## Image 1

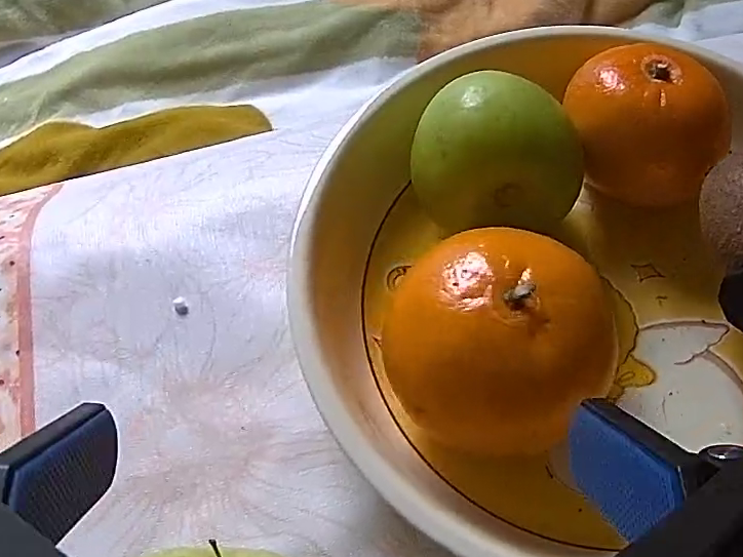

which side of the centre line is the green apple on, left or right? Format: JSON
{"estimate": "right"}

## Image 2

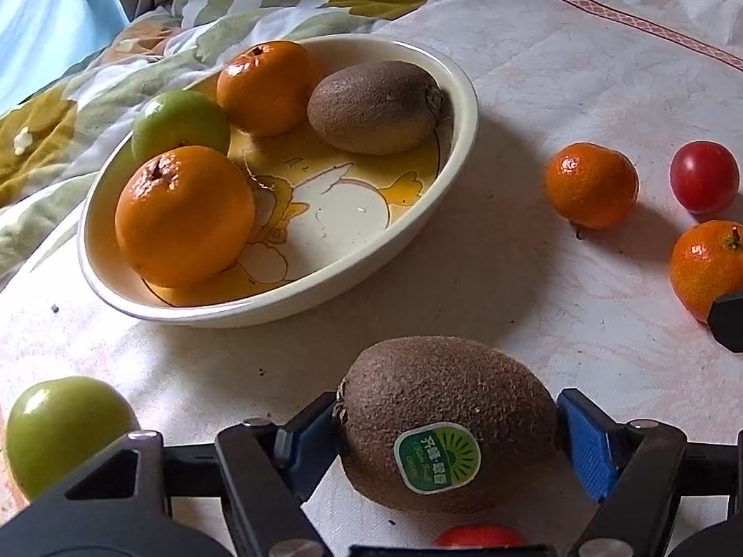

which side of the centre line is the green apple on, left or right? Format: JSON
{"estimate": "left"}

